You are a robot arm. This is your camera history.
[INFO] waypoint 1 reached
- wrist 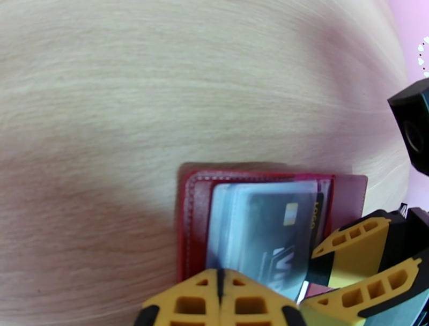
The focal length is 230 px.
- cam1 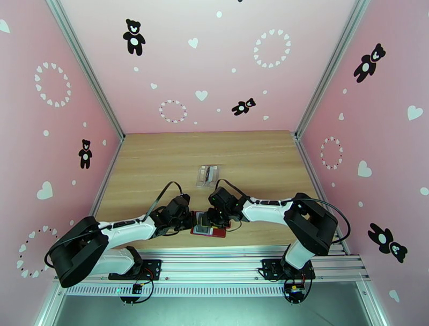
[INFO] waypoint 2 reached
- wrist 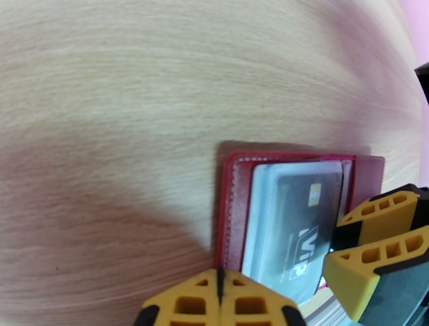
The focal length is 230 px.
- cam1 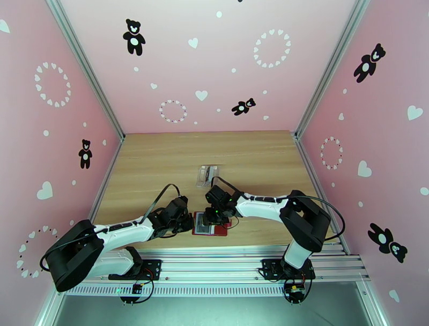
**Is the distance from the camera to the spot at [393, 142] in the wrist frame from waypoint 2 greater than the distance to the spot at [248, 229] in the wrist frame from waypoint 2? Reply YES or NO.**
YES

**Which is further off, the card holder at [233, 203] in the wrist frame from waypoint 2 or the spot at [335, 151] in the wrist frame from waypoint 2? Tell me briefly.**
The spot at [335, 151] in the wrist frame from waypoint 2 is deeper.

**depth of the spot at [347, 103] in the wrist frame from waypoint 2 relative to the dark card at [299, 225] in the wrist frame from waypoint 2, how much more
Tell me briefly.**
2.8 centimeters.

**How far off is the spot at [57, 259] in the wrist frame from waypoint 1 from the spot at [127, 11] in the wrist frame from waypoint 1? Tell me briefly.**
I'd say 9.4 centimeters.

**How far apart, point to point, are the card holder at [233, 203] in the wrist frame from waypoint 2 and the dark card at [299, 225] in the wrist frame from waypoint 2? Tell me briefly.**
Just about 4.0 centimeters.

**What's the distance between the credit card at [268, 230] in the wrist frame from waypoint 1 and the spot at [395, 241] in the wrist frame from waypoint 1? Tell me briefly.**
It's about 9.1 centimeters.

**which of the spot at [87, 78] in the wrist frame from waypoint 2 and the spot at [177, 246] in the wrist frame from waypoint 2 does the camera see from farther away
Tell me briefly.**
Probably the spot at [177, 246] in the wrist frame from waypoint 2.

